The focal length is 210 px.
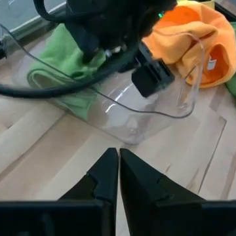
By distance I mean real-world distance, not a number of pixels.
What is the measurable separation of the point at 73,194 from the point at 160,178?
0.098 ft

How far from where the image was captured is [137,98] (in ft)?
1.195

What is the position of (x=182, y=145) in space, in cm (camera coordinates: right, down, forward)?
(10.2, 4.4, 35.0)

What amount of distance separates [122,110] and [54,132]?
115mm

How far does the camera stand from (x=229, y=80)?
17.97 inches

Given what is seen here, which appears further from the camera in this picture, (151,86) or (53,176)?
(53,176)

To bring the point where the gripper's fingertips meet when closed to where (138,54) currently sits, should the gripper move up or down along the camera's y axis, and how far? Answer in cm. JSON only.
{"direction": "up", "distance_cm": 9.1}

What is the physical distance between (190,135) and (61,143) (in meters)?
0.214

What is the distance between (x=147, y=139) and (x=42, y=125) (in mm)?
157

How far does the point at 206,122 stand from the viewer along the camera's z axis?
39.5cm

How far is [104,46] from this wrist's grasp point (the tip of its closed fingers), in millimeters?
130

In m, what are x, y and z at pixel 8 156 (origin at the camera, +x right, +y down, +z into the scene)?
(-0.133, 0.047, 0.247)

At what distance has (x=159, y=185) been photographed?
2.69 inches

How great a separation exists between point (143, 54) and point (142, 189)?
7.62 inches

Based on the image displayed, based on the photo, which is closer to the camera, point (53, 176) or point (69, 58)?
point (53, 176)

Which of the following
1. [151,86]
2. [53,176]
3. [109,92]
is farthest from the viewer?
[109,92]

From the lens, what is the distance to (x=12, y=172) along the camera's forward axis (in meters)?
0.240

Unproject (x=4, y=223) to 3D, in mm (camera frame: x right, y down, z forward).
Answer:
(-19, 18, 34)

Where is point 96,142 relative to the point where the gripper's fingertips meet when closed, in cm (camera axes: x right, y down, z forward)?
(-3.1, 1.5, 18.8)

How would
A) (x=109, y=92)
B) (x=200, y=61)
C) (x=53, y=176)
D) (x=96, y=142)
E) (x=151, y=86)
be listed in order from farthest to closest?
(x=200, y=61)
(x=109, y=92)
(x=96, y=142)
(x=53, y=176)
(x=151, y=86)

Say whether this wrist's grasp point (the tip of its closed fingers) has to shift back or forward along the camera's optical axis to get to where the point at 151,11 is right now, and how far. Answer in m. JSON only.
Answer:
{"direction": "forward", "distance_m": 0.094}

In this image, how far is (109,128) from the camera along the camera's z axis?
0.317m

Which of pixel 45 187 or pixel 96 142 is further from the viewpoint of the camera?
pixel 96 142

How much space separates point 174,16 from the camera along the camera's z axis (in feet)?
1.488

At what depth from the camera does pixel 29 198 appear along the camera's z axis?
0.767 ft

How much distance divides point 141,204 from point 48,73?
0.240 m

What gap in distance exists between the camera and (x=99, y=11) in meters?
0.182
